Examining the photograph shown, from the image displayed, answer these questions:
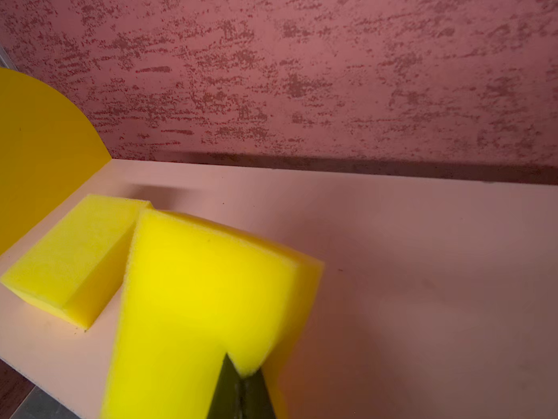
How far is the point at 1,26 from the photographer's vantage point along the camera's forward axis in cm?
39.4

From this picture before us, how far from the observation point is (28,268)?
15.5 centimetres

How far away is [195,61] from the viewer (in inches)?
12.80

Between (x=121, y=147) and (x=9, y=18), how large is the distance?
0.24m

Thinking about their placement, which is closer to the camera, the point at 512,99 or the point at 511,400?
the point at 511,400

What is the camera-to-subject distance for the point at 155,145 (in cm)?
44.7

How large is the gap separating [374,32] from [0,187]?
1.170 ft

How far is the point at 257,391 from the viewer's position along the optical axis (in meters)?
0.07

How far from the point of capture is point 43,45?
38.8 cm

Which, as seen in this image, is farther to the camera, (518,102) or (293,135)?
(293,135)

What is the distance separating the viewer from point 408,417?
0.376 feet

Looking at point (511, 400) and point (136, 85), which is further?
point (136, 85)

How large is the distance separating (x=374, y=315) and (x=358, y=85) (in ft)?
0.74

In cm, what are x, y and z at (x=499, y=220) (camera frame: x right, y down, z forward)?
(12.4, 0.6, 17.9)

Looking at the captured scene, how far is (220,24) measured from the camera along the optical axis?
0.29 m

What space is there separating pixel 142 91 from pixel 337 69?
0.28m

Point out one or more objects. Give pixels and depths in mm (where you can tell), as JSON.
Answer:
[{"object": "yellow sponge", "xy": [197, 297]}, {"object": "pink top board", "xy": [439, 271], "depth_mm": 159}]

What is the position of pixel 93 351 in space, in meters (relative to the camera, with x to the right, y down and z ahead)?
(-0.109, 0.078, 0.141)
